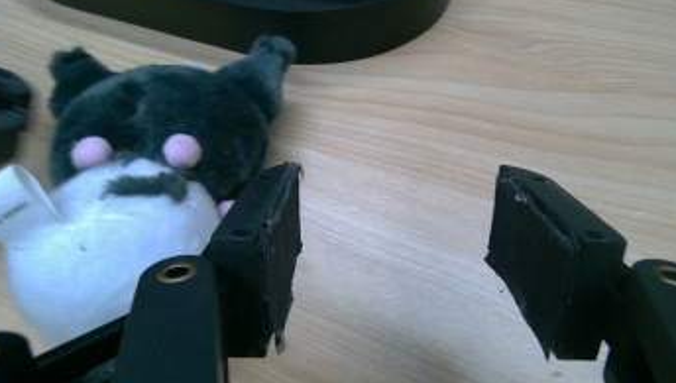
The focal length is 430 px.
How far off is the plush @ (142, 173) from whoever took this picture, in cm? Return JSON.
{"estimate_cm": 12}
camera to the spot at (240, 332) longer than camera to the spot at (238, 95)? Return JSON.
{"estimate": false}
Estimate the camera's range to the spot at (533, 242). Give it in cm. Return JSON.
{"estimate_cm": 8}
